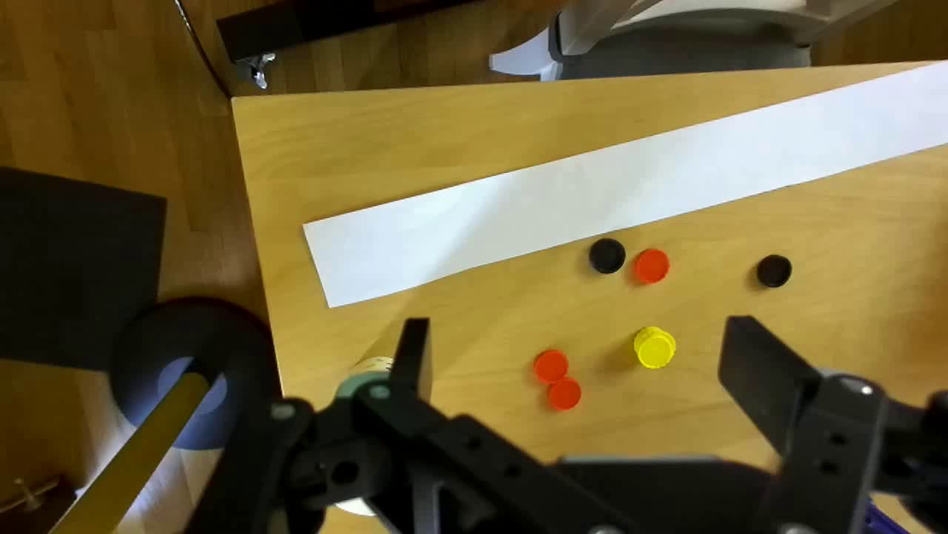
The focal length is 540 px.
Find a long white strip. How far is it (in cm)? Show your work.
Location: (577, 193)
Edges: (624, 143), (645, 223)
Size in the image = √((645 − 624)² + (223 − 143)²) = 83 px
Actual size ≈ 7.4 cm
Depth = focal length × actual size / size in the image = 540 × 7.4 / 83 = 48.1 cm
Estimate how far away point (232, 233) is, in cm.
118.2
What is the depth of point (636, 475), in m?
0.093
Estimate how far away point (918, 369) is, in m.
0.574
